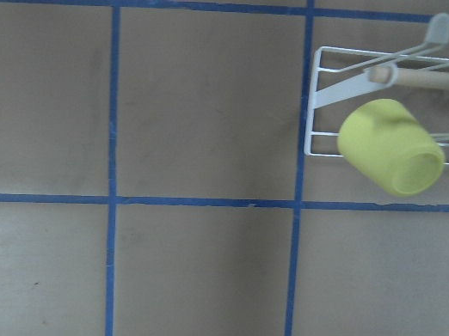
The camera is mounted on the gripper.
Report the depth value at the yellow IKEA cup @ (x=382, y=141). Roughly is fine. 37 centimeters
